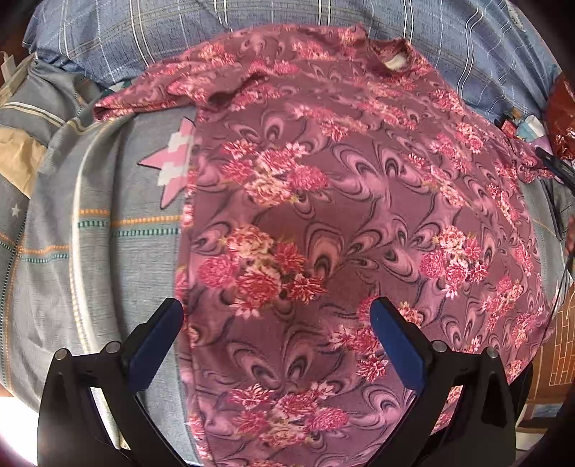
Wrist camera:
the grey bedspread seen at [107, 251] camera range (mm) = 132
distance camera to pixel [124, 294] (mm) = 128
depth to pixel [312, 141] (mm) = 160
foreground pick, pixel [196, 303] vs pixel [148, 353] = pixel [148, 353]
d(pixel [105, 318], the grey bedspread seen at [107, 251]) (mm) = 51
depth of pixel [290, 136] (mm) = 161
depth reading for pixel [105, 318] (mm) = 109
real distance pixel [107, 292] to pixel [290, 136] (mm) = 181
